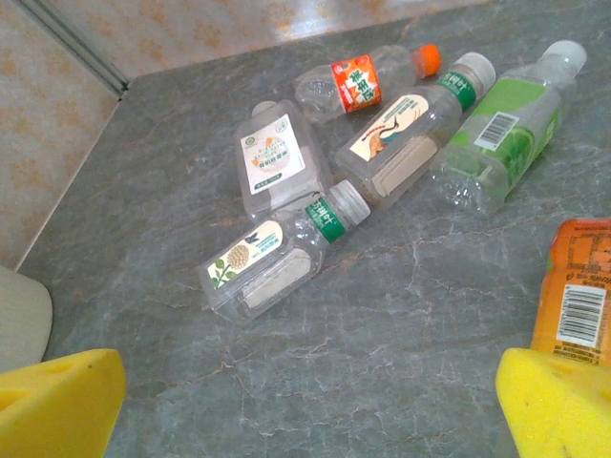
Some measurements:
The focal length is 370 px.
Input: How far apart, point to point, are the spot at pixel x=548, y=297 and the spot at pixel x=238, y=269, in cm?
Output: About 22.7 cm.
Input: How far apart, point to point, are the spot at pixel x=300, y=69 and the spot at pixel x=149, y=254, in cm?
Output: About 32.2 cm.
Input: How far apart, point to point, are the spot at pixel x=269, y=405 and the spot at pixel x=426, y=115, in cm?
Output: About 27.9 cm.
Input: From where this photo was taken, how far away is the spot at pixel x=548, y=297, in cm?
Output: About 22.3 cm.
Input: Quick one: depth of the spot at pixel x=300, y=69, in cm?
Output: About 52.2 cm.
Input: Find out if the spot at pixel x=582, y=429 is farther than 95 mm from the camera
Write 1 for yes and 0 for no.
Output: 0
